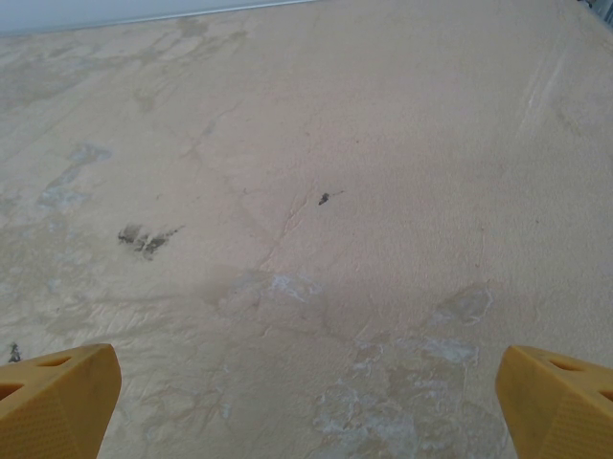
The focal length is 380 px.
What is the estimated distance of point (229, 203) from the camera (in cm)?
20.9

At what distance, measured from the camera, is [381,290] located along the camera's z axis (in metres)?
0.169

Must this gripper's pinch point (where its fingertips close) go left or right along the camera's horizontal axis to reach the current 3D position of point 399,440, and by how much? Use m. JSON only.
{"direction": "right", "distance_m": 0.032}

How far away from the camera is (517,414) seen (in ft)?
0.285

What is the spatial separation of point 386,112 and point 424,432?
187 mm

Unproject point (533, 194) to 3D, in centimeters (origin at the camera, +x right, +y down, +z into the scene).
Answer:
(11.8, -1.8, 19.4)

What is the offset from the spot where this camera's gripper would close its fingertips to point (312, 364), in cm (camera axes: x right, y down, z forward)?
(0.1, 2.0, 5.8)

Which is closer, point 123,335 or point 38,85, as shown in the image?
point 123,335

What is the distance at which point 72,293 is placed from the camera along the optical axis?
183 millimetres

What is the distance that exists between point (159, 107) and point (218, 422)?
22.1cm

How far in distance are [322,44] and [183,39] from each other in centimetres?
12.8

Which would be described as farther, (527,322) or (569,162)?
(569,162)

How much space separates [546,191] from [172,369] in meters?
0.202

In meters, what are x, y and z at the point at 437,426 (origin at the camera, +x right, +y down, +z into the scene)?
(0.047, 0.072, 0.135)

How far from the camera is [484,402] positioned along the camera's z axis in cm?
13.8

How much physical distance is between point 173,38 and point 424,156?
0.848 ft

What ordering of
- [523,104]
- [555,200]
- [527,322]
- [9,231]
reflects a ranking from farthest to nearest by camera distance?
[523,104], [9,231], [555,200], [527,322]

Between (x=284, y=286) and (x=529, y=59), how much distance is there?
0.245 meters

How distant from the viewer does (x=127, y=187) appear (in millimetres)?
224

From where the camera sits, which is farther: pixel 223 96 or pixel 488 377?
pixel 223 96

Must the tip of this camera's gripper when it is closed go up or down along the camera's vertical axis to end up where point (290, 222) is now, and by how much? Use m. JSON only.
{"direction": "up", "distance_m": 0.039}

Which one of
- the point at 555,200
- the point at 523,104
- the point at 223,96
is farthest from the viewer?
the point at 223,96

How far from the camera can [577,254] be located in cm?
17.1

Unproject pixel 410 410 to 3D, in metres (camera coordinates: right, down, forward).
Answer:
(0.038, 0.068, 0.139)

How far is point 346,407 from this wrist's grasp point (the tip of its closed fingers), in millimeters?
59

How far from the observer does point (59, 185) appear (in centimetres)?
23.2

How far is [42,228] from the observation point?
211 mm
